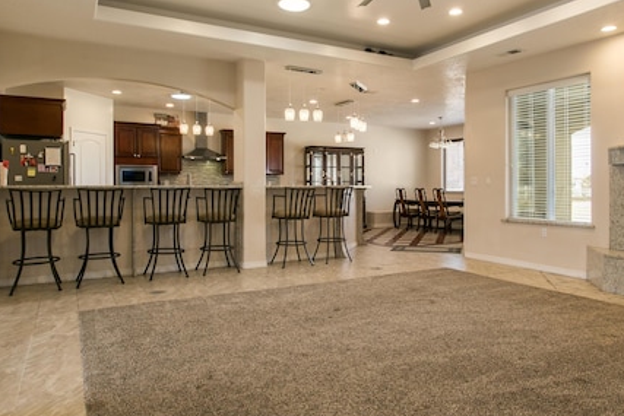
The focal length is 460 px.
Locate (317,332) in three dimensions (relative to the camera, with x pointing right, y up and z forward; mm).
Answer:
(48, -875, 3285)

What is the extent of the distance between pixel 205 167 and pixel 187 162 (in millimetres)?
393

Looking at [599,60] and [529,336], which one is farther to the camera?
[599,60]

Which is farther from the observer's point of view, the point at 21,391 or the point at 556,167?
the point at 556,167

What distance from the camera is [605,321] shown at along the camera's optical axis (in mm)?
3407

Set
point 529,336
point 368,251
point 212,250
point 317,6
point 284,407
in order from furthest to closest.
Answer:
point 368,251, point 212,250, point 317,6, point 529,336, point 284,407

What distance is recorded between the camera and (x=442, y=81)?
6.95 metres

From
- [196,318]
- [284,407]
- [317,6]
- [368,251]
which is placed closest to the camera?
[284,407]

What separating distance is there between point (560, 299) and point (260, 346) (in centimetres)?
280

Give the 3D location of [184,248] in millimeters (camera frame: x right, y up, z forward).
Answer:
(-1564, -499, 5800)

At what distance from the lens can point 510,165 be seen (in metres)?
6.09

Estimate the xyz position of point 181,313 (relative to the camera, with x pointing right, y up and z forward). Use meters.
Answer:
(-1.05, -0.85, 3.82)

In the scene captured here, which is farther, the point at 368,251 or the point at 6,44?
the point at 368,251

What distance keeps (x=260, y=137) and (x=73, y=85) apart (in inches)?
156

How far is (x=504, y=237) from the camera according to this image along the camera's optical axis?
20.1ft

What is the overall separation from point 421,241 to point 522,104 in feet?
11.4

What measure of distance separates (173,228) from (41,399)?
344cm

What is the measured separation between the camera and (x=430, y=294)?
435cm

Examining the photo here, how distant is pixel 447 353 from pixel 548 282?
9.08 ft

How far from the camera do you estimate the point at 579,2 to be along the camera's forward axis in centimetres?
417

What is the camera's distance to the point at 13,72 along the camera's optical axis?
485 centimetres

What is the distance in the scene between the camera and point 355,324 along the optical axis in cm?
343

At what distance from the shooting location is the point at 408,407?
6.97 feet
